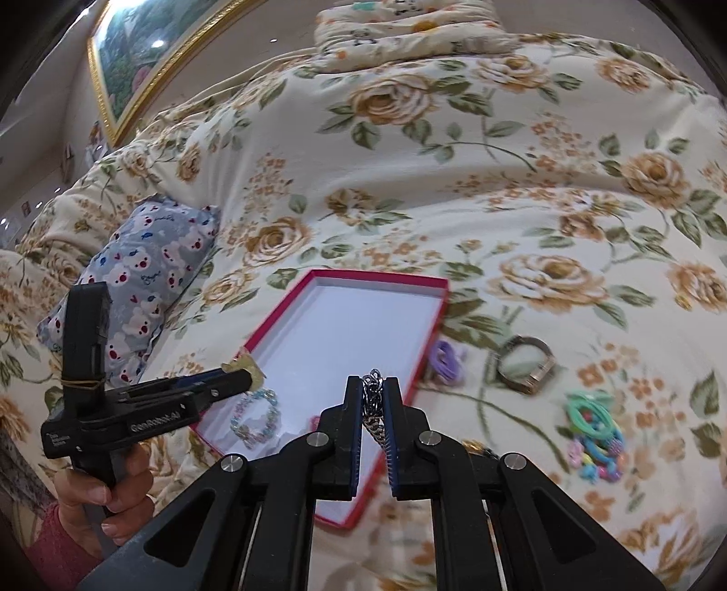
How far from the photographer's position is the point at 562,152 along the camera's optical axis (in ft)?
1.22

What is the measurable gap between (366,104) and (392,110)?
54 mm

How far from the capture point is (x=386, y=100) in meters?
0.44

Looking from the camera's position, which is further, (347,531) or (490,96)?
(490,96)

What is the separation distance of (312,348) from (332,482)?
0.28 meters

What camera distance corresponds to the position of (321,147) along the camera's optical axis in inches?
19.87

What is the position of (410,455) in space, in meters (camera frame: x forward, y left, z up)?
(0.072, -0.012, -0.041)

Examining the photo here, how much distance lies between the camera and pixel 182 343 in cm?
47.0

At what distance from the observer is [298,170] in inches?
21.10

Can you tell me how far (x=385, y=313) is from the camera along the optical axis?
349mm

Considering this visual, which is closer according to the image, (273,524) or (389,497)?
(273,524)

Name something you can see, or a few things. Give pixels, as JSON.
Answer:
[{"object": "folded floral quilt", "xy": [409, 36]}]

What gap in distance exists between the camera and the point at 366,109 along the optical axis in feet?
1.48

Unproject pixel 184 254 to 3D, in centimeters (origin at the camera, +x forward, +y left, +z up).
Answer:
(60.7, 48.4, 14.9)

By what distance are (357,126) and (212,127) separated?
447 mm

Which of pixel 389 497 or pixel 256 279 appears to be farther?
pixel 256 279

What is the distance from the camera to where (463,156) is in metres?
0.45

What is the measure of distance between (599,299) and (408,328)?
23.9 centimetres
